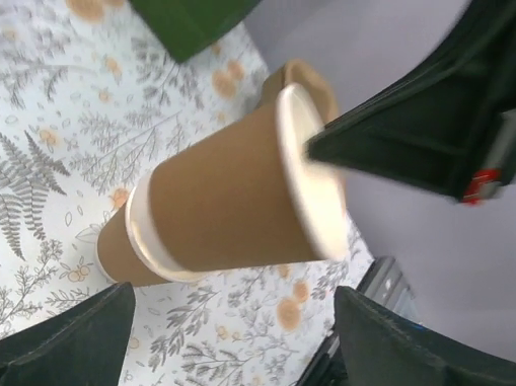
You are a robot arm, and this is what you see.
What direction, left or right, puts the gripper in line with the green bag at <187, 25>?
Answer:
Hmm, left.
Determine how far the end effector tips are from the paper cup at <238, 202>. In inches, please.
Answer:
1.8in, roughly.
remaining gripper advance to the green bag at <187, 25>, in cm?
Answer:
37.7cm more.
